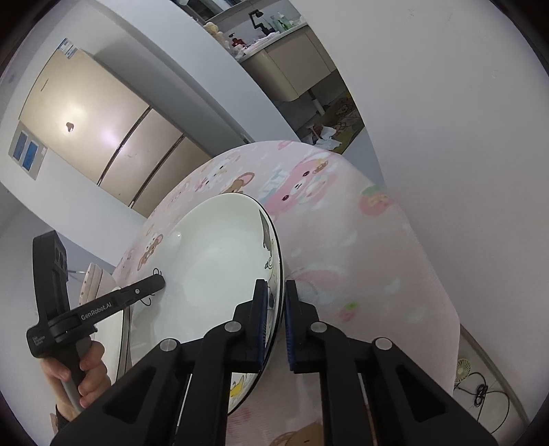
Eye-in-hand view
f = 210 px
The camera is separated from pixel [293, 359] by 6.5 centimeters.
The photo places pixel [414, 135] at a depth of 16.8 centimeters.
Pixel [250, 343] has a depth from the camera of 7.2 centimeters.
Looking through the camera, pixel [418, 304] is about 8.7 centimeters away.
